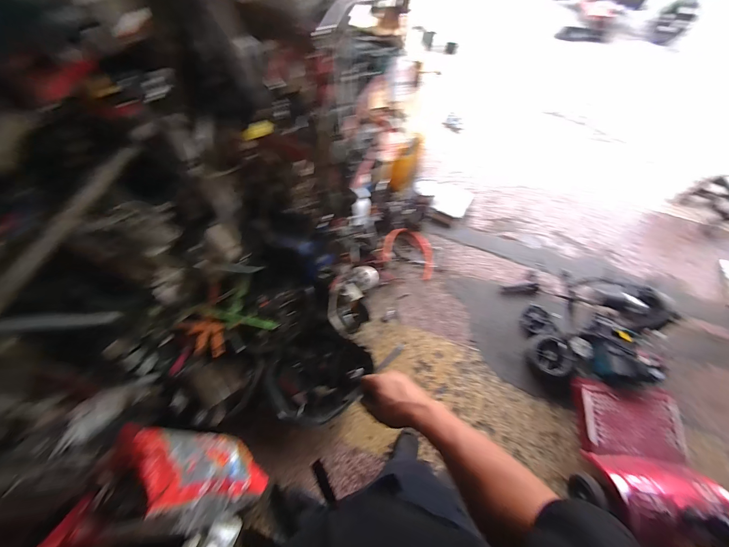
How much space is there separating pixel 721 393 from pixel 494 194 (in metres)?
1.263

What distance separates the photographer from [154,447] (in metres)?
0.809

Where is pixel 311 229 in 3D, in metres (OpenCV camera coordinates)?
(-0.200, -0.168, 1.188)

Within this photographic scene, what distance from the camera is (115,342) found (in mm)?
781

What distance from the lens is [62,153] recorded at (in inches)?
17.78

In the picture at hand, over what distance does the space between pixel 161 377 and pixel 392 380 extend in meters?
0.911

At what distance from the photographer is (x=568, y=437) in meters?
1.259

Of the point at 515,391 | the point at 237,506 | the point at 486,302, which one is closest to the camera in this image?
the point at 237,506

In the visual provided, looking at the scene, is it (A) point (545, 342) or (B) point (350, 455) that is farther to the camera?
(A) point (545, 342)

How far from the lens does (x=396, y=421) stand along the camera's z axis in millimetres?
458

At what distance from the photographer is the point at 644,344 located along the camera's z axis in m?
1.212

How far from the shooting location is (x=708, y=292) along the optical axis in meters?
1.560

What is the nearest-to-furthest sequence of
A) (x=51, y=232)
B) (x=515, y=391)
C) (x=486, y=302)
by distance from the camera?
(x=51, y=232) < (x=515, y=391) < (x=486, y=302)

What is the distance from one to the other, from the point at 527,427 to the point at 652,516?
0.399m

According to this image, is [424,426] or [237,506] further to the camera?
[237,506]

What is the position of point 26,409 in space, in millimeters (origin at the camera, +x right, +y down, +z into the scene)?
(-745, 300, 690)

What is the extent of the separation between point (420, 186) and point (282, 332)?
101.0 cm

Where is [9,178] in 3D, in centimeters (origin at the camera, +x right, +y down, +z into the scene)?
(-50.9, -13.6, 44.9)

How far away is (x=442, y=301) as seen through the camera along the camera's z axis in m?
1.511

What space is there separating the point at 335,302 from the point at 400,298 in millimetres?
371

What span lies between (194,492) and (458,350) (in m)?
1.067

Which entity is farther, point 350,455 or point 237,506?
point 350,455

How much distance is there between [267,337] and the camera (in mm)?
1165
